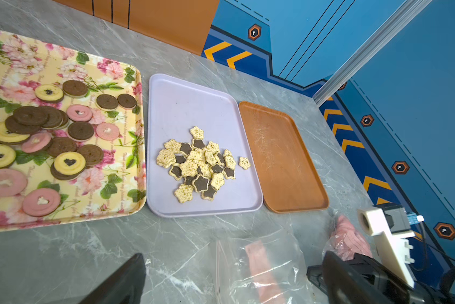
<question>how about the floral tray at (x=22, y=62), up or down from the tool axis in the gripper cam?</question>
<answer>up</answer>
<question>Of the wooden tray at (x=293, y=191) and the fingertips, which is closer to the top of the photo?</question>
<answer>the wooden tray at (x=293, y=191)</answer>
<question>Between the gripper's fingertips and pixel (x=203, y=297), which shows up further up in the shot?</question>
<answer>the gripper's fingertips</answer>
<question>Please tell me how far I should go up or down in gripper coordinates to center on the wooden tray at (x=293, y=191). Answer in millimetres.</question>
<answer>down 180</answer>
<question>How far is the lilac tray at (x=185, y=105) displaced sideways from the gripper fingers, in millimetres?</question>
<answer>left 113</answer>
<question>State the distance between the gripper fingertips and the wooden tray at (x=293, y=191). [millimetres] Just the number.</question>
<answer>379</answer>
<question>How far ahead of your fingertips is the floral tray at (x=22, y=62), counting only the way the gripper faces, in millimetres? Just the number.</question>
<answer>256</answer>
